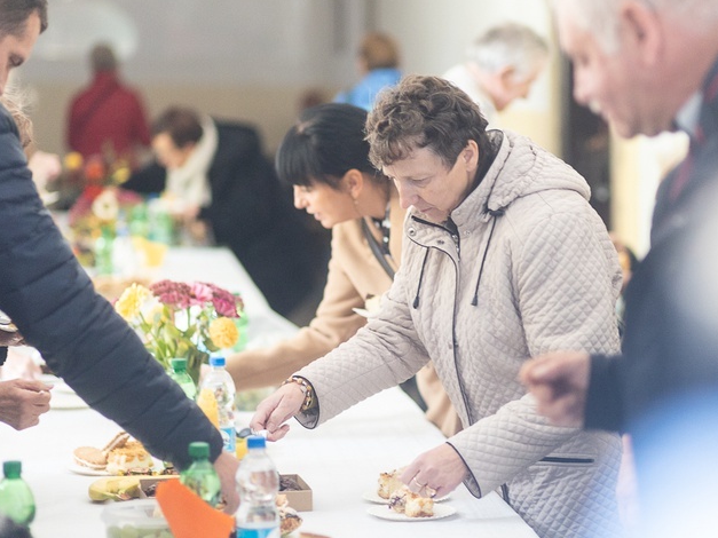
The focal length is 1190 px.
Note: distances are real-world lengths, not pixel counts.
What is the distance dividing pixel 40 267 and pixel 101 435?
3.33 ft

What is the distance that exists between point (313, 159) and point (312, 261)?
5.13 metres

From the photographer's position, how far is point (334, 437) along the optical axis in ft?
8.85

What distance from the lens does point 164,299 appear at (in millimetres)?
2658

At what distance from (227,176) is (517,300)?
5135 millimetres

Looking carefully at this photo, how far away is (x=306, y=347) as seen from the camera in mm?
3048

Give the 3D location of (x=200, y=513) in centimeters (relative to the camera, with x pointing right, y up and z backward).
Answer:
(-22, -33, -163)

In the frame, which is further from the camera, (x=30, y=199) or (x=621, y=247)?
(x=621, y=247)

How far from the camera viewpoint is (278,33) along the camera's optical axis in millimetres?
11551

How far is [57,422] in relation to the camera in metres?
2.82

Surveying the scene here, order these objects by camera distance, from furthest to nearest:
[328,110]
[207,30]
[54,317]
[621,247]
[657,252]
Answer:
[207,30] → [621,247] → [328,110] → [54,317] → [657,252]

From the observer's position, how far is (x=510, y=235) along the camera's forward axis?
2.17 m

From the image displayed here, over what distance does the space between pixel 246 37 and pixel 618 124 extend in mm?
10296

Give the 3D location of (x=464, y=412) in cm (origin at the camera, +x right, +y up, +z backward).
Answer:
(20, -28, -232)

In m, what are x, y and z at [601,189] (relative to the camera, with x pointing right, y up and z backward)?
(1.33, 0.44, -6.61)

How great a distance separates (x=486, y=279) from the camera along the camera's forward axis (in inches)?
87.1

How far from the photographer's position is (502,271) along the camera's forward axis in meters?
2.18

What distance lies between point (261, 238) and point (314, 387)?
4938 millimetres

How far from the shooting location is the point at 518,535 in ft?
6.41

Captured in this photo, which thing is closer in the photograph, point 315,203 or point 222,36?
point 315,203

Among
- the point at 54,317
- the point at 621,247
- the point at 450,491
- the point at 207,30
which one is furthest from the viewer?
the point at 207,30

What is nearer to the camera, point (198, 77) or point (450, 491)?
point (450, 491)

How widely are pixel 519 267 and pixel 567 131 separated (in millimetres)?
4755
